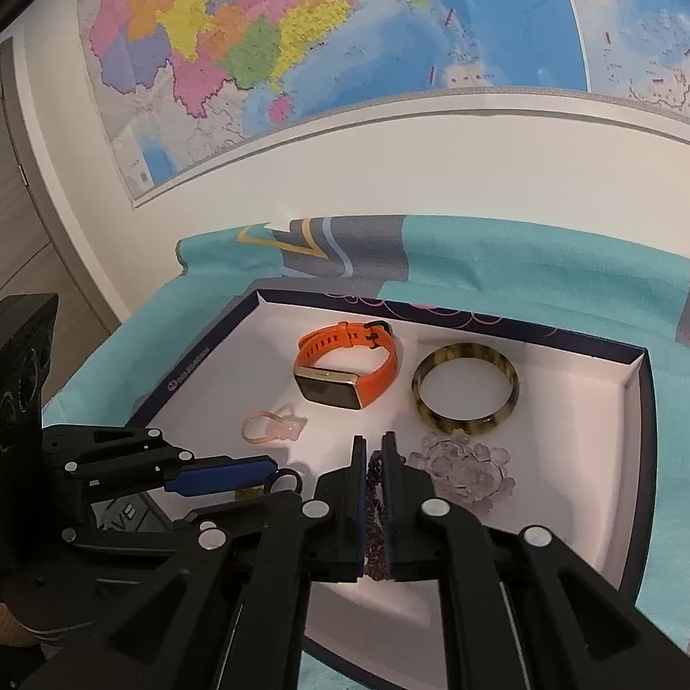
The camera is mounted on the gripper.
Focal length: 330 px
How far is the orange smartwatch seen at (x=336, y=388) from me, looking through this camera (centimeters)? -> Approximately 18.7 centimeters.
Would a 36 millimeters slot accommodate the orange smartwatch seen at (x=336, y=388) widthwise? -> No.
